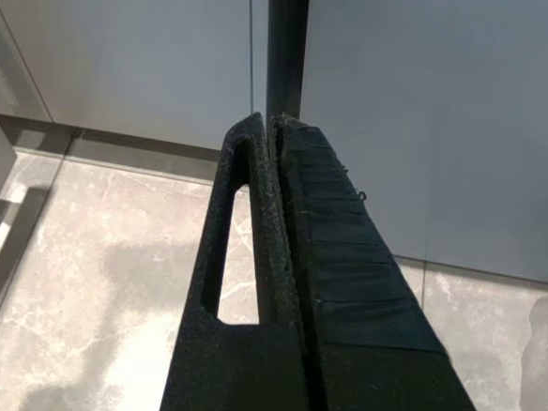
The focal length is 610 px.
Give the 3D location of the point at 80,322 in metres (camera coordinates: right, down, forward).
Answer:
(-0.277, 0.166, 0.853)

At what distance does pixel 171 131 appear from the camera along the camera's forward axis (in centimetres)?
84.1

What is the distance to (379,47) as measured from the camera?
526 millimetres

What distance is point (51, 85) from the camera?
2.612 ft

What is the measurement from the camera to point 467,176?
26.63 inches

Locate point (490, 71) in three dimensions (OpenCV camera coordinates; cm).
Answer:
(18.4, -11.5, 52.5)

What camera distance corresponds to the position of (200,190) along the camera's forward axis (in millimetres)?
947

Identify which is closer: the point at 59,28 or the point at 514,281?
the point at 59,28

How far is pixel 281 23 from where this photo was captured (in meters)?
0.64

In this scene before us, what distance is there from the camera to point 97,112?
83.2cm

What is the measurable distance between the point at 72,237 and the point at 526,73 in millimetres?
663

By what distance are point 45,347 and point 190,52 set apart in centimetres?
46.3

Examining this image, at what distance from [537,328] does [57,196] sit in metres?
0.72

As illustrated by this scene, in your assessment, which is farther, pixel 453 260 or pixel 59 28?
pixel 453 260

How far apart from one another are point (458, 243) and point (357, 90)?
12.80 inches

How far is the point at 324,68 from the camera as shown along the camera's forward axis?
0.57 meters

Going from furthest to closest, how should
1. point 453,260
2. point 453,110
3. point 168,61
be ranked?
point 453,260
point 168,61
point 453,110

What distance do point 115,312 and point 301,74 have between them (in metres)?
0.47

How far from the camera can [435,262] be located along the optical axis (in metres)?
0.88

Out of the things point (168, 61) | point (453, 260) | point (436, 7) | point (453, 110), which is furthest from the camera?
point (453, 260)

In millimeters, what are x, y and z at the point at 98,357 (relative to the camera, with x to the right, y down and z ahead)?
(-245, 209, 836)

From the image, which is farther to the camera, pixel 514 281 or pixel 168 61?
pixel 514 281

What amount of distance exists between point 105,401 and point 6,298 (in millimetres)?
211
